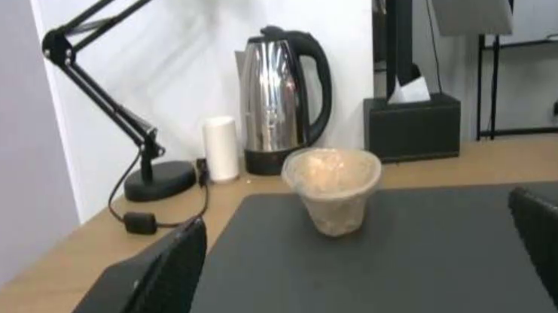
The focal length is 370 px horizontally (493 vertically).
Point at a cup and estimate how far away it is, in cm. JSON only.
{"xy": [218, 129], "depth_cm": 73.6}
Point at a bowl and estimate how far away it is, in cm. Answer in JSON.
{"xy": [333, 181], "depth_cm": 61.3}
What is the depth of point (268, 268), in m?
0.455
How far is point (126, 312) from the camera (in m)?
0.081
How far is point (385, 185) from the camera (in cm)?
67.2
